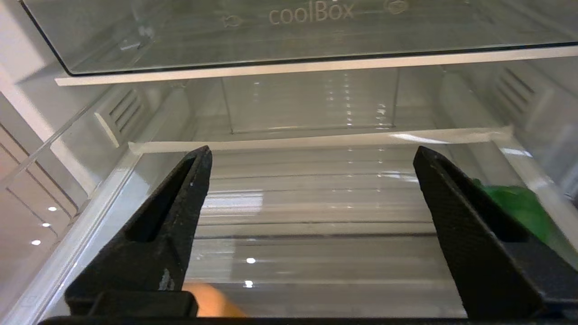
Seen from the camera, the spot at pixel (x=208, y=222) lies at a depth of 36.7 cm.
